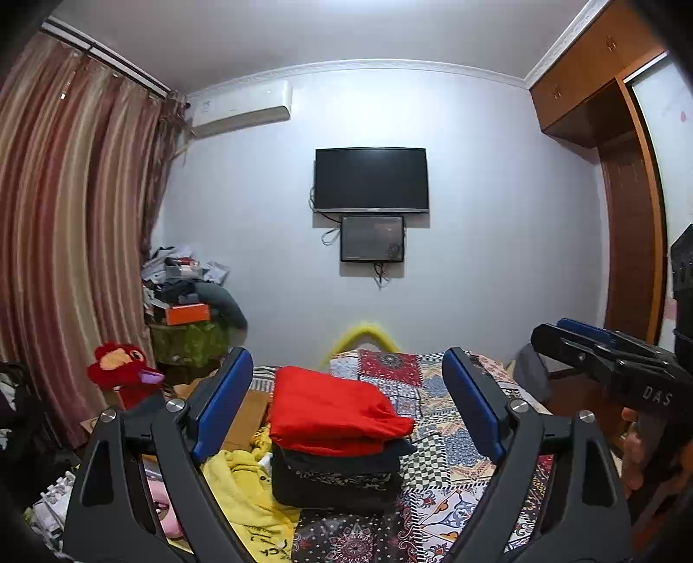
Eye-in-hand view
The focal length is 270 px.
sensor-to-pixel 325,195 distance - 1.5m
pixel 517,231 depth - 1.5m
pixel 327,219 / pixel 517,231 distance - 1.3m
